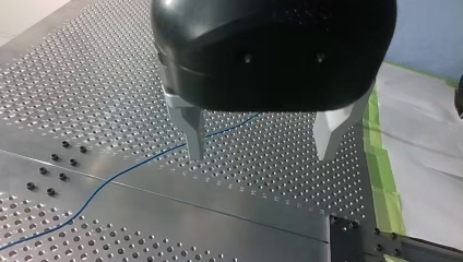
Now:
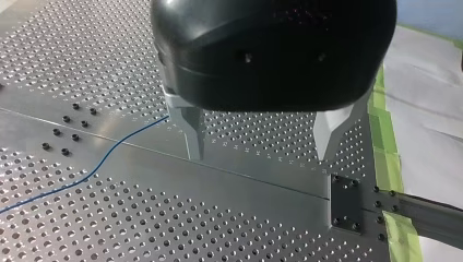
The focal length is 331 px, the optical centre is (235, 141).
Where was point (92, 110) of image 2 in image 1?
[82, 148]
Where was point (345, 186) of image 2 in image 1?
[344, 228]
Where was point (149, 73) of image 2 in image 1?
[142, 110]
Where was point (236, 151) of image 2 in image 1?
[230, 190]
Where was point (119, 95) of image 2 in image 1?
[111, 132]
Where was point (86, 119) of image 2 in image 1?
[75, 157]
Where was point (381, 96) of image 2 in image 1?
[377, 134]
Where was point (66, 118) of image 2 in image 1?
[54, 156]
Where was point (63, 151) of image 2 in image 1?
[49, 191]
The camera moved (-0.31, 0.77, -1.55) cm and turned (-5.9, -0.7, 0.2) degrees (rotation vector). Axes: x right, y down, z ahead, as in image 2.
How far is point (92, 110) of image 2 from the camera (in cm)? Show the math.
Same point in image 1: (82, 148)
Lens distortion: small
Corrected for the turn = (82, 148) rotated by (5.9, 0.7, -0.2) degrees = (86, 114)
Parallax in x = 86 - 92 = -6 px, too small to triangulate
Depth by eye: about 56.2 cm
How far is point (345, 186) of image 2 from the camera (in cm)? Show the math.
Same point in image 1: (344, 228)
Lens distortion: small
Corrected for the turn = (344, 228) rotated by (5.9, 0.7, -0.2) degrees = (346, 192)
Parallax in y = 192 - 186 = 6 px, too small to triangulate
Depth by eye: about 56.0 cm
